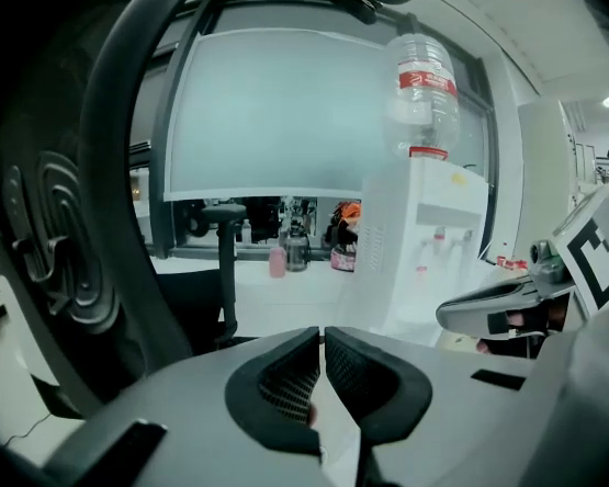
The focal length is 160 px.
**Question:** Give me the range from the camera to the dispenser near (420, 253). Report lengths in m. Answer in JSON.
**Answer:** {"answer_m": 0.352}

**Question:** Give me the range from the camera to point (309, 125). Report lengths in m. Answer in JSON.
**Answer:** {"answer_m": 0.825}

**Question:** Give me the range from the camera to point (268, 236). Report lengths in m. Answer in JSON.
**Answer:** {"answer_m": 1.094}

